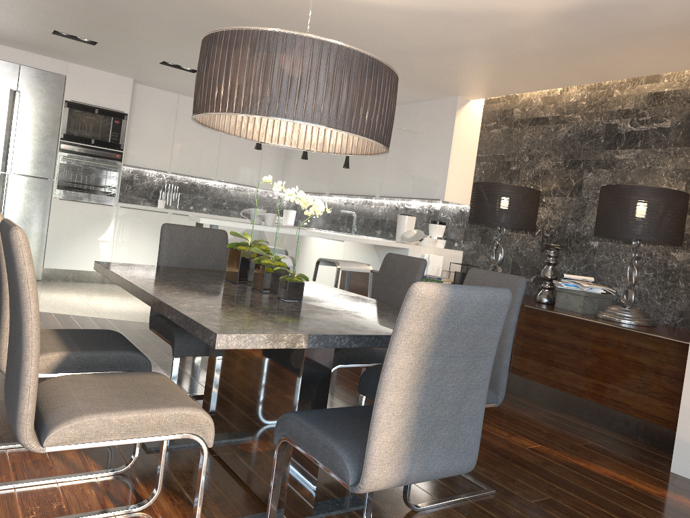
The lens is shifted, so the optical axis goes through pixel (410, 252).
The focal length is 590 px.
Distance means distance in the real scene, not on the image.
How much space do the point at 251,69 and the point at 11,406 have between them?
126 cm

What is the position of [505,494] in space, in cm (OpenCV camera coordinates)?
(42, 107, 262)

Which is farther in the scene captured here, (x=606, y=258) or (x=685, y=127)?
(x=606, y=258)

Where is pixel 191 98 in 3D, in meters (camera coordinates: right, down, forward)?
(-2.88, -2.03, 7.80)

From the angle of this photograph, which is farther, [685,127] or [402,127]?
[402,127]

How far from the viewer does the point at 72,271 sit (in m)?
6.98

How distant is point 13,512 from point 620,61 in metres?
4.20

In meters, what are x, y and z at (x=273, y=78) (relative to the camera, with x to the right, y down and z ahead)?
(-0.47, -0.60, 2.05)

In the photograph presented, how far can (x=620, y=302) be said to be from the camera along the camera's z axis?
426cm

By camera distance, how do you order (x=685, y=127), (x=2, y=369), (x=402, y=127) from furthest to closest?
(x=402, y=127)
(x=685, y=127)
(x=2, y=369)

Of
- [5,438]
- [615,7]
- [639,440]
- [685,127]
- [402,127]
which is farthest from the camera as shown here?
[402,127]

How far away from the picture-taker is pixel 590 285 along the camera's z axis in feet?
14.4

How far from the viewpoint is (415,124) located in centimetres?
630

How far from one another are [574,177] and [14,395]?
14.5ft

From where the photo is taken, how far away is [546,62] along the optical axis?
4424mm

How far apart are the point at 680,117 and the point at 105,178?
20.5 ft

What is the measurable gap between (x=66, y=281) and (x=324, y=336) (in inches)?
255

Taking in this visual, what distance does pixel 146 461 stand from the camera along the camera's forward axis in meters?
2.46

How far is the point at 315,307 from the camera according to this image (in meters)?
2.21

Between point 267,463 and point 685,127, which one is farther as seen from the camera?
point 685,127

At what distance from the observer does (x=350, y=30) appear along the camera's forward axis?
4.32 m

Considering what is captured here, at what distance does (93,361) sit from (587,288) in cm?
331

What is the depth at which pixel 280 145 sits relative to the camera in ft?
9.25
